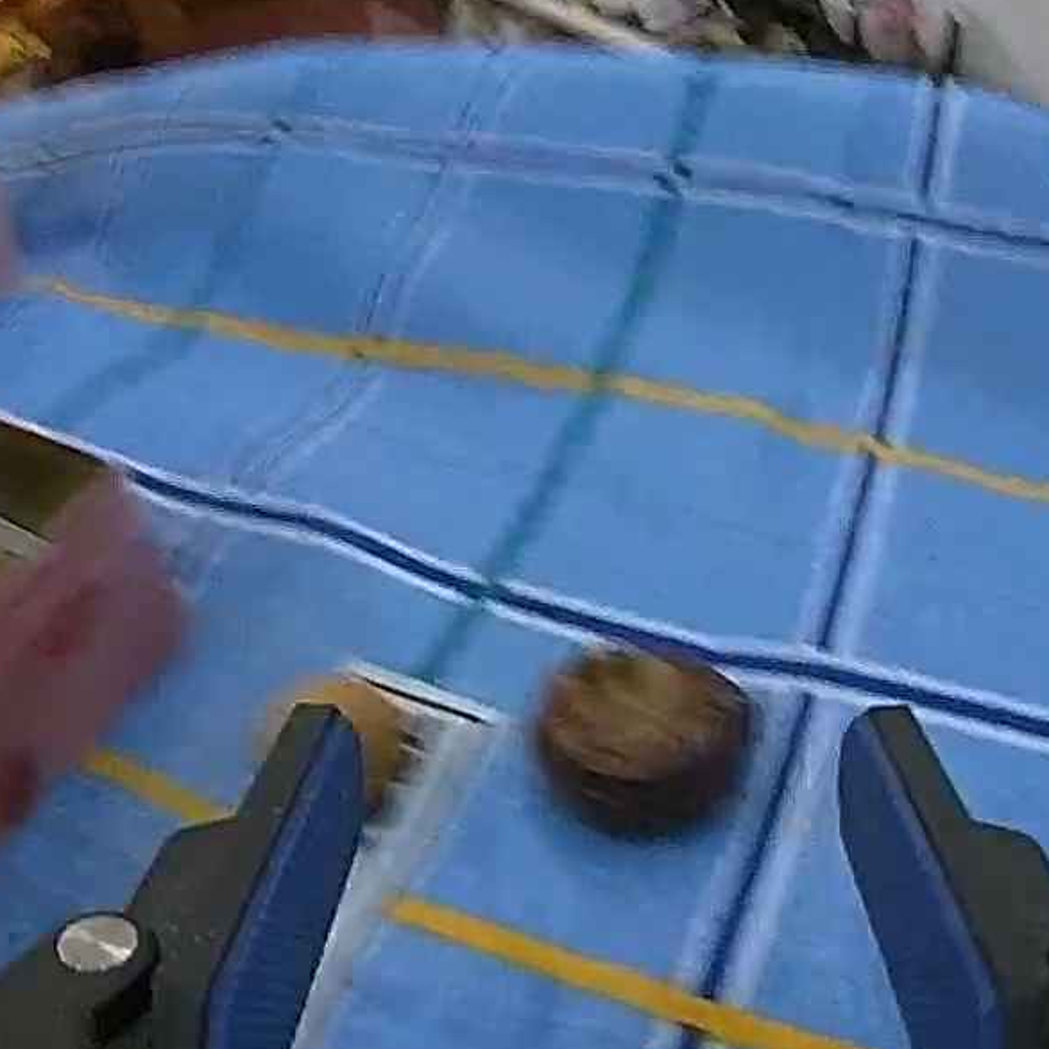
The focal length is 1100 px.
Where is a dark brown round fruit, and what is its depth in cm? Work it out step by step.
Pixel: (643, 736)
Edges: (628, 836), (650, 649)
Apparent size = sqrt((650 - 628)**2 + (836 - 649)**2) = 188 px
True size ~ 3.5 cm
Distance from the camera = focal length * true size / apparent size = 1100 * 3.5 / 188 = 20.5 cm
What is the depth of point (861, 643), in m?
0.227
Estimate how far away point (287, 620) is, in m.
0.246
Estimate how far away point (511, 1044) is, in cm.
16.2
